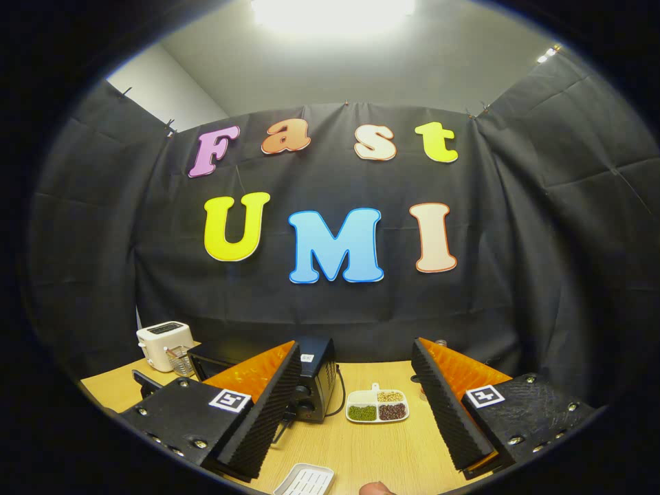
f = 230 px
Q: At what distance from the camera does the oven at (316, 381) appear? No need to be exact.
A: about 38 cm
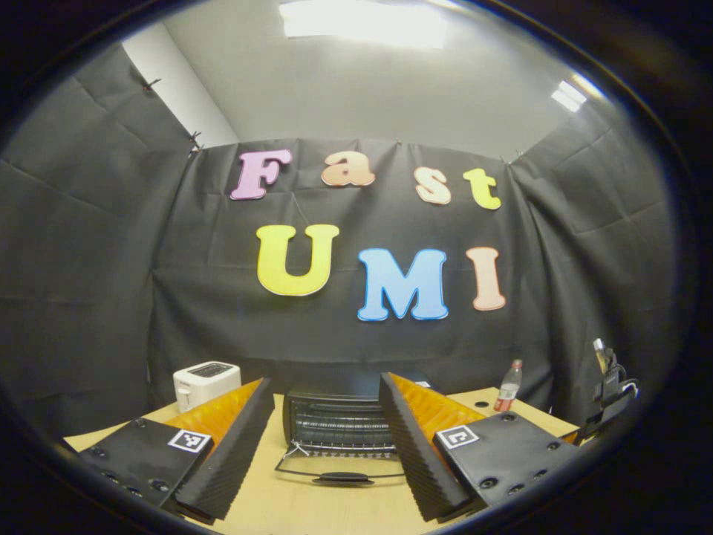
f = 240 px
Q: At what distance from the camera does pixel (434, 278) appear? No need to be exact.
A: about 96 cm
